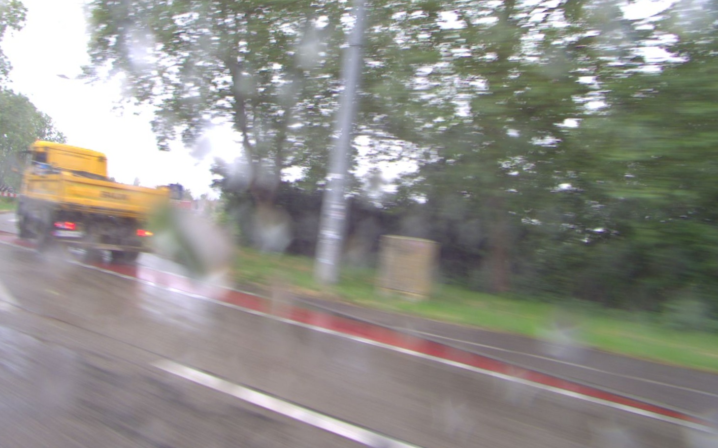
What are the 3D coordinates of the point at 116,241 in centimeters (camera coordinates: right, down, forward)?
(-618, 42, 1195)

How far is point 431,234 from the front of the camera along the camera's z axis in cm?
1896

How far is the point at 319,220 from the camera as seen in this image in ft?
69.3

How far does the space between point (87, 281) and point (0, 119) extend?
33301 millimetres

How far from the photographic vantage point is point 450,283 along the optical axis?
1611cm

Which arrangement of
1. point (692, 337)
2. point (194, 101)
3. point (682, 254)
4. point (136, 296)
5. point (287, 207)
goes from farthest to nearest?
1. point (287, 207)
2. point (194, 101)
3. point (682, 254)
4. point (692, 337)
5. point (136, 296)

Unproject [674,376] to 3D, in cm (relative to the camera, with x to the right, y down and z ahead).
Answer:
(473, 222, 770)

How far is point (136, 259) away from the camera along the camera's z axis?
474 inches

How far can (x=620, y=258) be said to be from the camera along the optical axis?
15.3 meters

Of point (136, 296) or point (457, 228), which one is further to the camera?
point (457, 228)

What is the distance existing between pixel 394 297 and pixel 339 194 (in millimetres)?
2801

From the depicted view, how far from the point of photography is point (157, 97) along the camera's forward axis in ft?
81.7

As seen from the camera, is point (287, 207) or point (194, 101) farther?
point (287, 207)

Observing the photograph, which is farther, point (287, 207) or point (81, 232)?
point (287, 207)

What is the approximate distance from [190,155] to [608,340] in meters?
17.1

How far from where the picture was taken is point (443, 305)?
11.4 meters

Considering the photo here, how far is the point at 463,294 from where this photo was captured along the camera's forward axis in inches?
534

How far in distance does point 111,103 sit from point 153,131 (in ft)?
19.7

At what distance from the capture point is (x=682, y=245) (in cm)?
1459

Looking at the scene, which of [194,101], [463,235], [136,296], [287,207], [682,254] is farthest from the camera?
[287,207]

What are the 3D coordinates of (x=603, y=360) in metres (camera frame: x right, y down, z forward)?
(3.92, 2.12, 8.18)

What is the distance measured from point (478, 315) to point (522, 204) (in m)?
3.65

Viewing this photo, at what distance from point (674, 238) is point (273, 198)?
1532 centimetres
